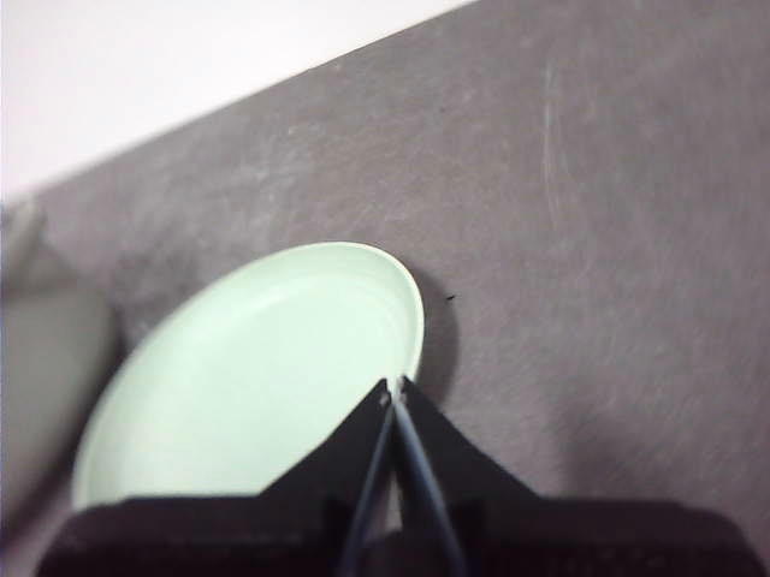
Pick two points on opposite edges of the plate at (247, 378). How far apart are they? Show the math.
Physical size: about 20.0 cm
Edge pixels: (74, 506), (402, 264)
Size in pixels = sqrt((402 - 74)^2 + (506 - 264)^2) = 408 px
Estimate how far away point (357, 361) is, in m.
0.286
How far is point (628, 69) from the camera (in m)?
0.394
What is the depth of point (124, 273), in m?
0.498
